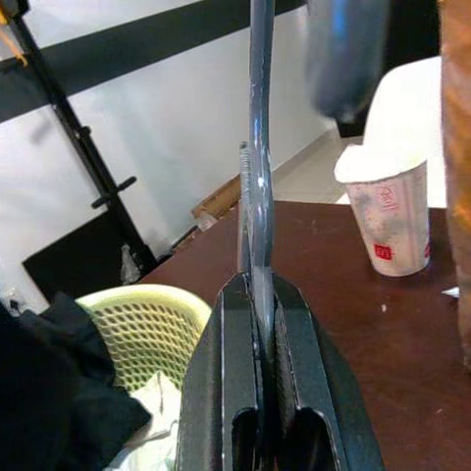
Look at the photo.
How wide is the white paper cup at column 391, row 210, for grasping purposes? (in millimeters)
66 millimeters

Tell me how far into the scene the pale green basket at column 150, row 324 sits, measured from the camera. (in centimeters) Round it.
41 centimeters

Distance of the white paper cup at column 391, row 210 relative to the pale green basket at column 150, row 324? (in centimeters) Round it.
26 centimeters

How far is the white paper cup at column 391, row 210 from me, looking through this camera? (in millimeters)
386 millimeters

